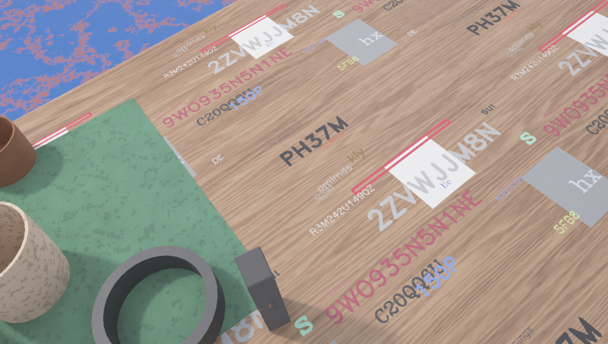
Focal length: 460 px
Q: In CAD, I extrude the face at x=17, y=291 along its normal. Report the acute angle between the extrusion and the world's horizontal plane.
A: 3°
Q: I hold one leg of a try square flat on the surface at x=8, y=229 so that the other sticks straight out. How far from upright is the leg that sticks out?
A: 86°
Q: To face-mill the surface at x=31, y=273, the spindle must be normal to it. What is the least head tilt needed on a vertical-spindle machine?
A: 87°
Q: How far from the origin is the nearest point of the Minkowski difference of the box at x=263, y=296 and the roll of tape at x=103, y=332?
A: 26 mm
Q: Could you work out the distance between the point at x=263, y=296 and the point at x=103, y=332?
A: 129 mm
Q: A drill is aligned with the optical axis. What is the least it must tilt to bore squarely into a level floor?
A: 36°
